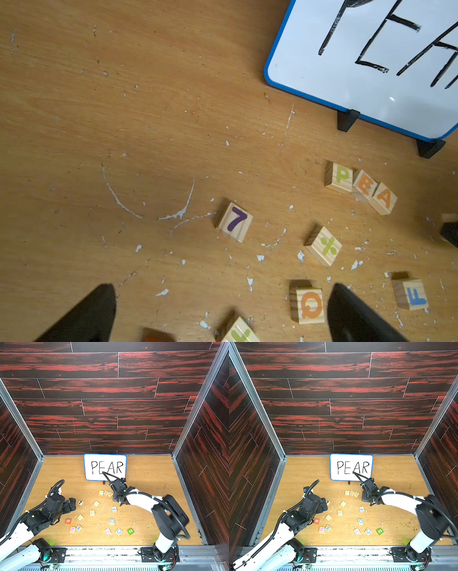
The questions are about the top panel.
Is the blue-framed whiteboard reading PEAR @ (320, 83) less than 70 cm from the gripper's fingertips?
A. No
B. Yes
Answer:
B. Yes
